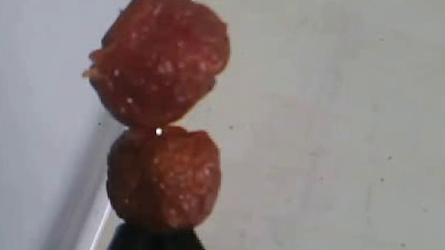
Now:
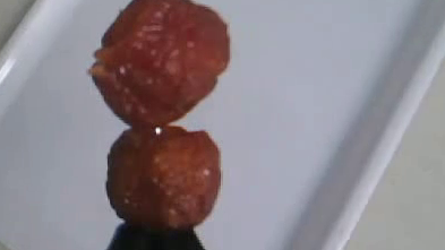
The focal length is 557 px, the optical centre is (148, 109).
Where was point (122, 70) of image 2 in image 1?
moved
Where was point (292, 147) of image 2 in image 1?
[52, 131]
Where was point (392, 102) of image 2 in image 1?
hidden
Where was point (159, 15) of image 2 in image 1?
moved
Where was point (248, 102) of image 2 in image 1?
[4, 88]
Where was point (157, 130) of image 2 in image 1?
moved
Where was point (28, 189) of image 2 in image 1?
out of view
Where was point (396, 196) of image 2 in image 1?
hidden
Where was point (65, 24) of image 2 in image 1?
out of view
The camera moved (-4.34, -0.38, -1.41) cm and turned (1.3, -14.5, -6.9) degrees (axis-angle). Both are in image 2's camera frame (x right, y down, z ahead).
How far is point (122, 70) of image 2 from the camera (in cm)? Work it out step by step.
Same point in image 1: it moved, so can't triangulate
Depth: about 9.6 cm
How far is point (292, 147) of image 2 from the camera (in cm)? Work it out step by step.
Same point in image 1: (52, 131)
Lens distortion: small
With the camera's turn undone = (52, 131) rotated by (-1.3, 14.5, 6.9) degrees = (191, 140)
Parallax in x = 191 - 292 = -101 px
Pixels from centre = 191 - 148 = 43 px
Depth = (focal length * move right - pixels from centre * move ahead) / parallax = (557 * (-4.34) - 43 * (-1.41)) / (-101) = (-2417.38 - (-60.63)) / (-101) = -2356.75 / (-101) = 23.3 cm
